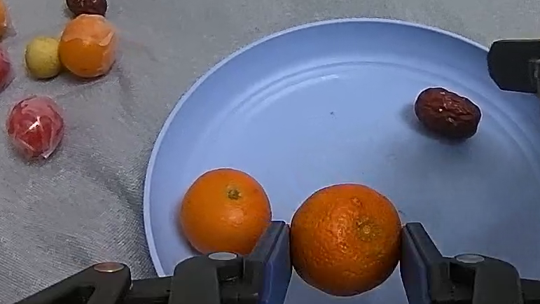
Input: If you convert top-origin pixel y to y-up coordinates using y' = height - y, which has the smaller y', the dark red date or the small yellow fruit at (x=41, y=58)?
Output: The dark red date
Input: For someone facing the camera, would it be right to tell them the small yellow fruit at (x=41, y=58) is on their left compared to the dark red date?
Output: No
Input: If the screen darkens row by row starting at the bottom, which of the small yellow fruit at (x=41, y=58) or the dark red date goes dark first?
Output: The dark red date
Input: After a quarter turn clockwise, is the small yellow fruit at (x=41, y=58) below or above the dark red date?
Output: Above
